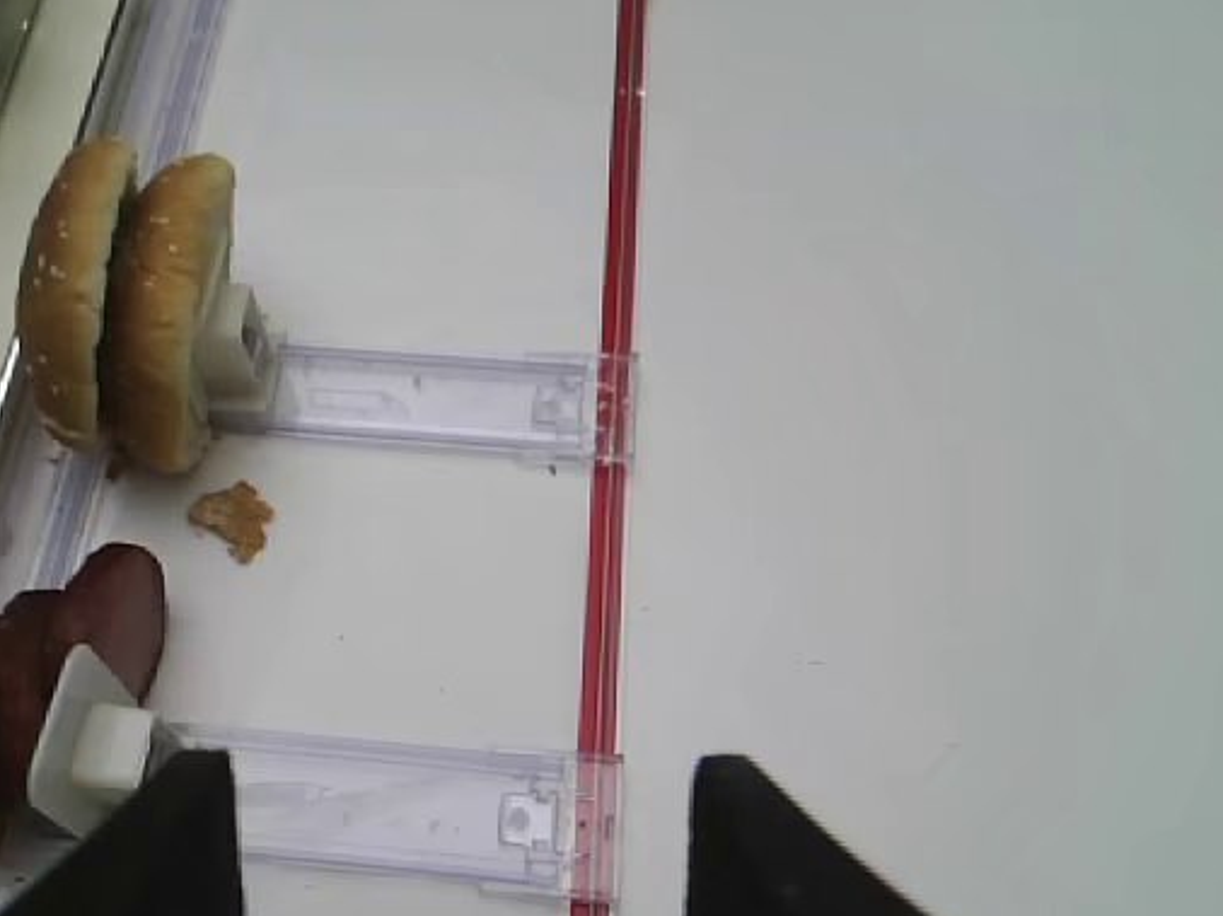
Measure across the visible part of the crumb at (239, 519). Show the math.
True size ≈ 2.3 cm
Edge pixels: (208, 493), (264, 540)
Size in pixels = √((264 − 208)² + (540 − 493)²) = 73 px
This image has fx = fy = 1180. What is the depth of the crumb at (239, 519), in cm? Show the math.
Depth = focal length × true size ÷ size in pixels = 1180 × 2.3 ÷ 73 = 37.2 cm
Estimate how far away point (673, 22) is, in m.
0.451
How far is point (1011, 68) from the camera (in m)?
0.436
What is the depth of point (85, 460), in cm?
37.1
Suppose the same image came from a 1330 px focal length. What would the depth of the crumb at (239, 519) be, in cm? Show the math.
Depth = focal length × true size ÷ size in pixels = 1330 × 2.3 ÷ 73 = 41.9 cm
